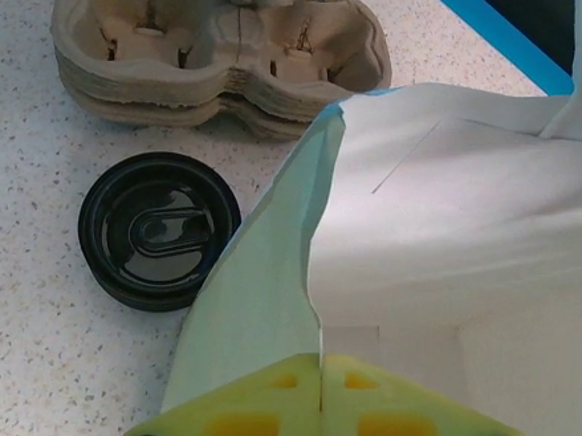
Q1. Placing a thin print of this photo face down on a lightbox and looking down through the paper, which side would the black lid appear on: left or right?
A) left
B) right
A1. B) right

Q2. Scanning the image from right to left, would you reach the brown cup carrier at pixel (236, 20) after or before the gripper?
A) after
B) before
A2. A) after

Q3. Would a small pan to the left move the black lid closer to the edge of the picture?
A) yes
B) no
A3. B) no

